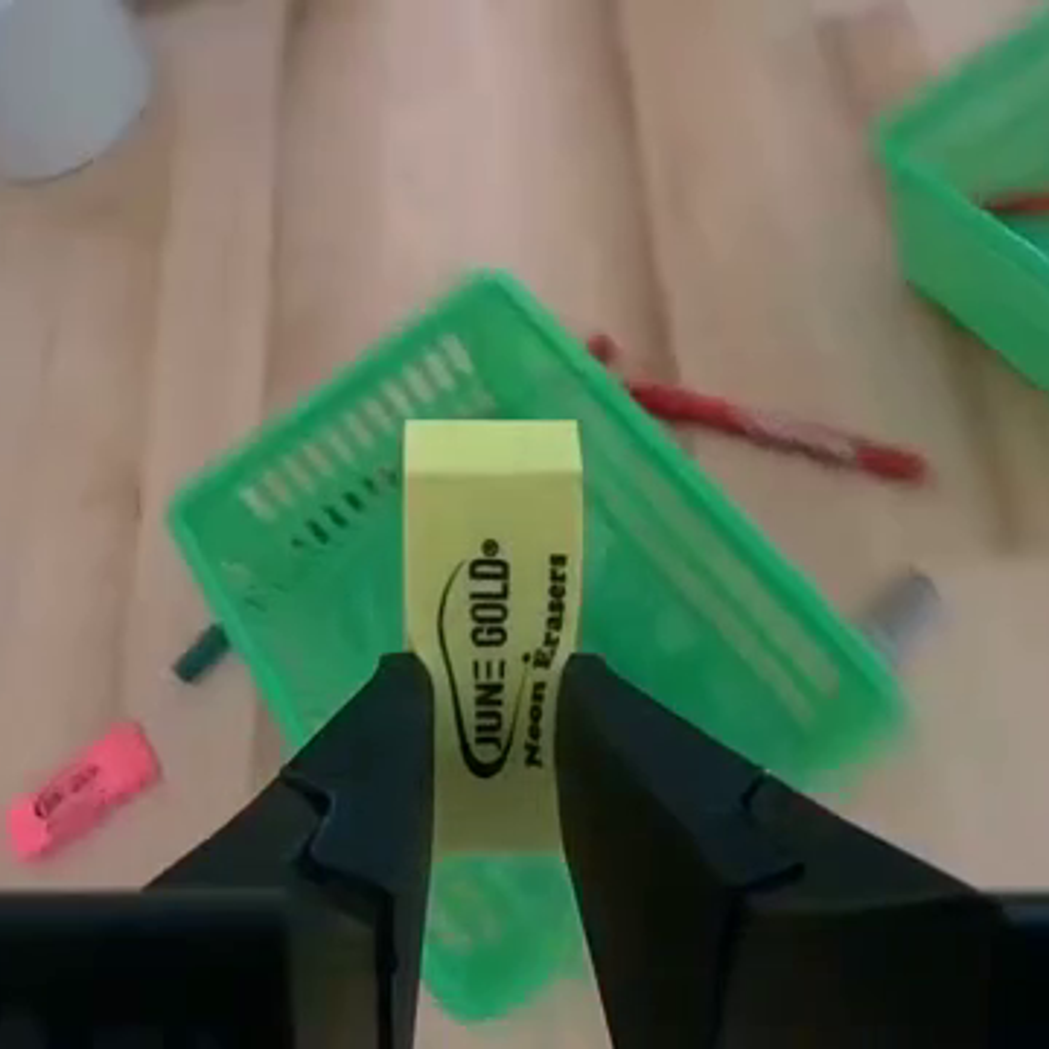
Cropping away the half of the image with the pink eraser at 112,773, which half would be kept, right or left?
Right.
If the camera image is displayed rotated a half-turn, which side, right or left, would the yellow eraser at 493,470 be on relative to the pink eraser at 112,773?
Left.
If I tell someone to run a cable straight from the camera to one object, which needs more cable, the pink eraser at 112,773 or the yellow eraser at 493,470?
The pink eraser.
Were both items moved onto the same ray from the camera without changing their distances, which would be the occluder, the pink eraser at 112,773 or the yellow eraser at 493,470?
The yellow eraser.
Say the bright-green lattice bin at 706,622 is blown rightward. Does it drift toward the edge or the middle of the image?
The edge.
